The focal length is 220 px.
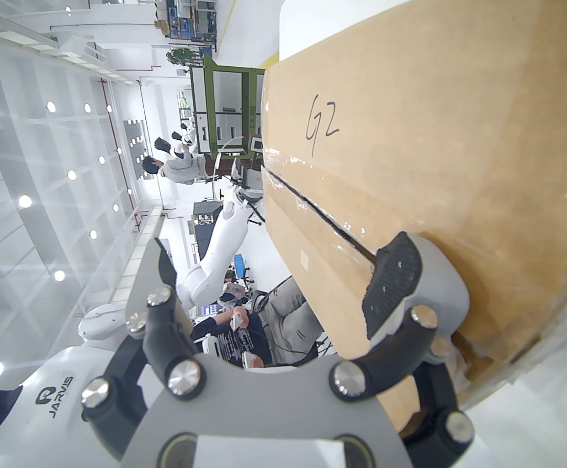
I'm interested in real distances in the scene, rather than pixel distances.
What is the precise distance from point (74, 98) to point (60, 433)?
30.236 feet

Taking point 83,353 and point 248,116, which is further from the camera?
point 248,116

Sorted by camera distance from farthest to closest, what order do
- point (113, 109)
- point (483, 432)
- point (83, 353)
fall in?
point (113, 109) > point (83, 353) > point (483, 432)

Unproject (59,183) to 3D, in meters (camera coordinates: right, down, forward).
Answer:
(-5.907, -1.316, 5.178)

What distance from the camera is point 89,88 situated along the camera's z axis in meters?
6.241

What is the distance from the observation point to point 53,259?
4.927 meters

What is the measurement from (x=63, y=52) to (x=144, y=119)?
249.6cm

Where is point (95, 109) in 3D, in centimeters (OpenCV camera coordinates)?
(-621.1, -411.5, 648.7)

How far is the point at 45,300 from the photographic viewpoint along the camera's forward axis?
459.4 centimetres

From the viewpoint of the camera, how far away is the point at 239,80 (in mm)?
1606

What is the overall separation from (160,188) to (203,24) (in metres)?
4.457

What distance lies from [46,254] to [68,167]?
2.434 metres

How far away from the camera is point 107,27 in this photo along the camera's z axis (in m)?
4.866

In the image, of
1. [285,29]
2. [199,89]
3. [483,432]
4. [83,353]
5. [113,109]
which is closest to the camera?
[483,432]

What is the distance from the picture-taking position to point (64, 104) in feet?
17.889

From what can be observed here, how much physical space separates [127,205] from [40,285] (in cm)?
344.6

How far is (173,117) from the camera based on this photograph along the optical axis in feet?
20.308

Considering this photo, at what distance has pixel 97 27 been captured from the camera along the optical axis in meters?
4.802

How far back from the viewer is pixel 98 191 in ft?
20.888

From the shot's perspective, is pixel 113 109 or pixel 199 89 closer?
pixel 199 89

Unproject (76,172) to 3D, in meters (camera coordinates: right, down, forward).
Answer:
(-5.927, -1.733, 5.701)

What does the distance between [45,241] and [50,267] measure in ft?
2.160

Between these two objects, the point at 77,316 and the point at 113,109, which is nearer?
the point at 77,316
